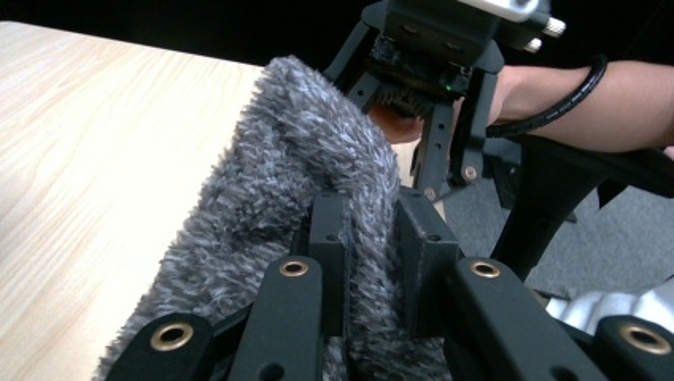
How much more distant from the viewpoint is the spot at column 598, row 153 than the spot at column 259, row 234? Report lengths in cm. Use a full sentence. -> The spot at column 598, row 153 is more remote from the camera than the spot at column 259, row 234 by 26.2 centimeters.
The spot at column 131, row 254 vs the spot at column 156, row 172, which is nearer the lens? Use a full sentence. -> Between the spot at column 131, row 254 and the spot at column 156, row 172, the one that comes first in depth is the spot at column 131, row 254.
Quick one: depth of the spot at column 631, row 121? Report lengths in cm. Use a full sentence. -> The range from the camera to the spot at column 631, row 121 is 31.7 centimeters.
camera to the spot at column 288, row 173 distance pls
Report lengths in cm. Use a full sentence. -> In this image, the depth of the spot at column 288, row 173 is roughly 9.3 centimeters.
